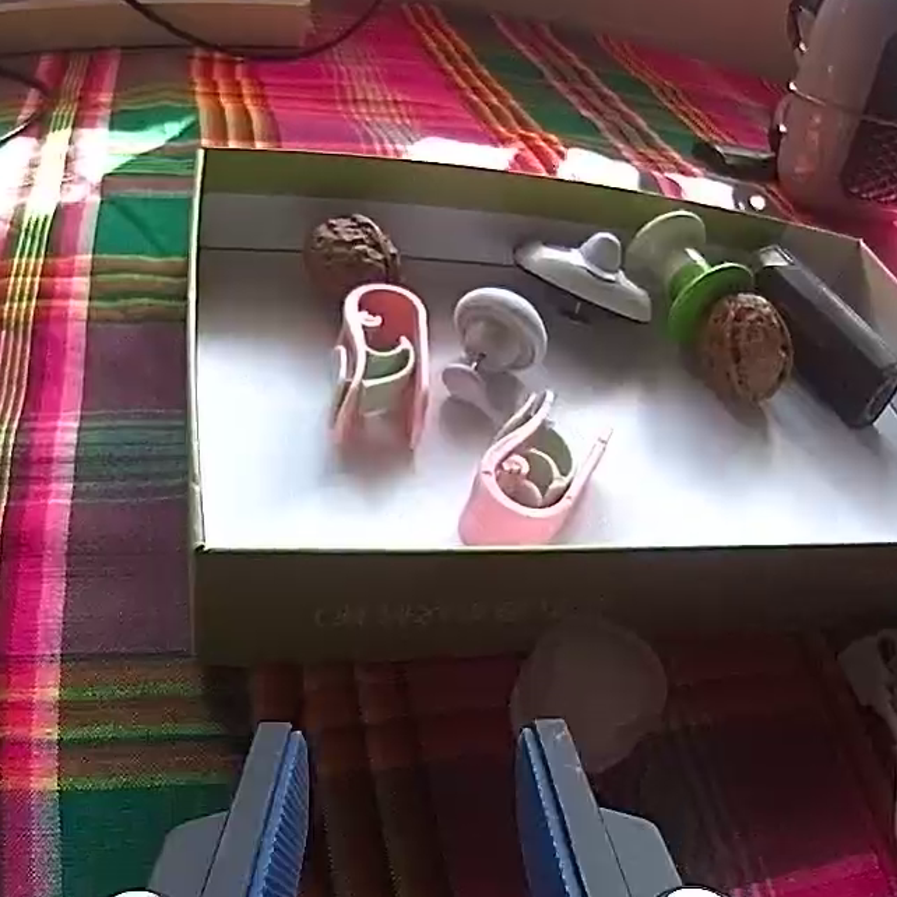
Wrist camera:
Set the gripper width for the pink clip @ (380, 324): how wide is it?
roughly 2 centimetres
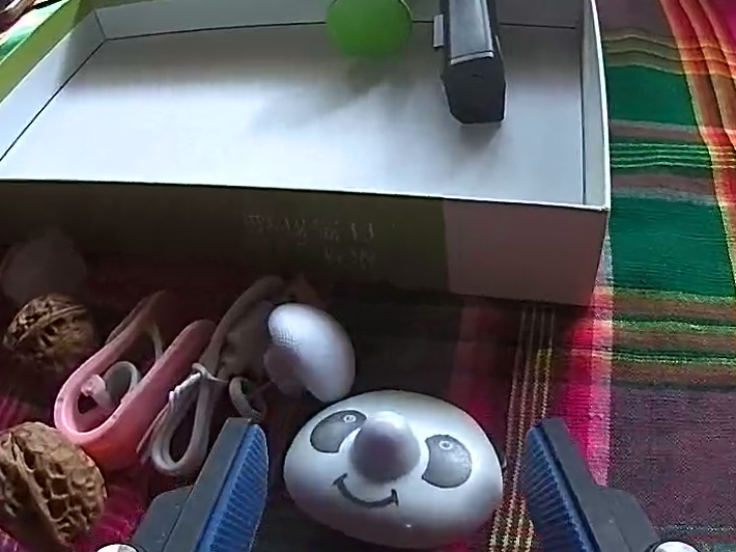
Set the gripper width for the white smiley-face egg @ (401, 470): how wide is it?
roughly 4 centimetres
